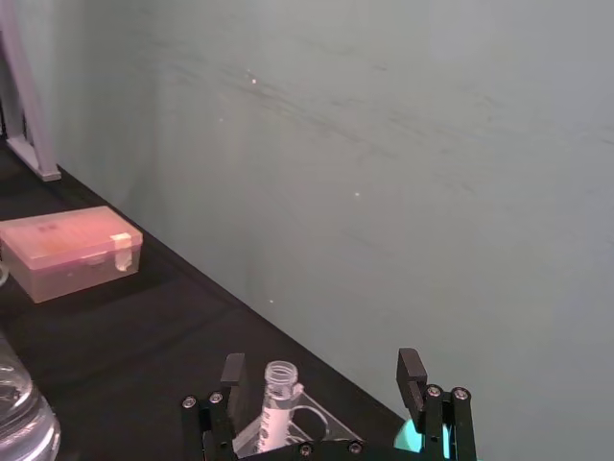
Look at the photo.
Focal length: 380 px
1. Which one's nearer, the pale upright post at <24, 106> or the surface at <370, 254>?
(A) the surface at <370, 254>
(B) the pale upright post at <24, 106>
(B)
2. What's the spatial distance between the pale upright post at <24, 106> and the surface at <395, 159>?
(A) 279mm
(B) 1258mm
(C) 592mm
(C)
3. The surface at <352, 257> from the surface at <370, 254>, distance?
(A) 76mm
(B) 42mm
(B)
